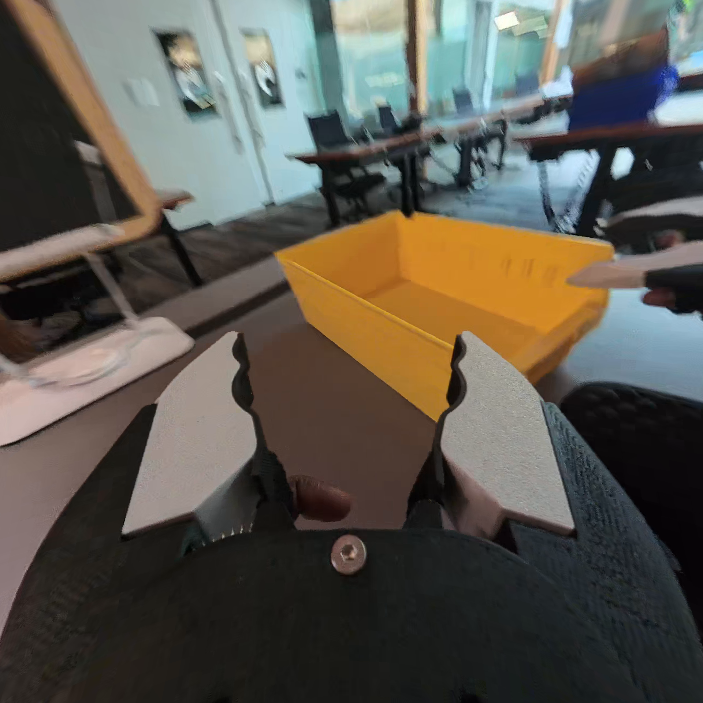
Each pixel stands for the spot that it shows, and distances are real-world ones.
[INFO] dist the point at (327,153) to the point at (462,102): 305 cm
[INFO] dist the point at (224,205) to the point at (522,107): 402 cm
[INFO] dist the point at (370,71) to the point at (688,37): 398 cm
